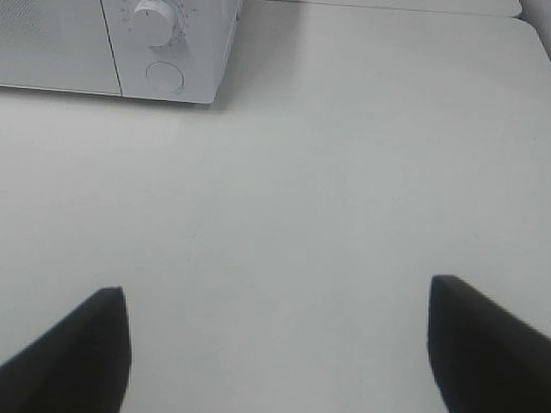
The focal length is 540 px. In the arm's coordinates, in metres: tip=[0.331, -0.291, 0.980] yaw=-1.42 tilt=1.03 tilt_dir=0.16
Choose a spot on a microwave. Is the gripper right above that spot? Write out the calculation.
Microwave: at (80, 15)
Spot straight below the gripper: below the image
Gap right in the image ≈ -0.161 m
Gap up in the image ≈ 0.354 m
Image right, in the arm's axes = (cos(yaw), sin(yaw)) = (cos(-1.42), sin(-1.42)) = (0.150, -0.989)
Image up, in the arm's axes = (-sin(yaw), cos(yaw)) = (0.989, 0.150)
Move = gap right × image right + gap up × image up = -0.161 × (0.150, -0.989) + 0.354 × (0.989, 0.150) = (0.326, 0.212) m
Target = tip + move = (0.331, -0.291) + (0.326, 0.212) = (0.657, -0.079) m
Distance to move = √(0.326² + 0.212²) = 0.389 m
Lined up (within 0.02 m)? 0.389 ≥ 0.02, so no
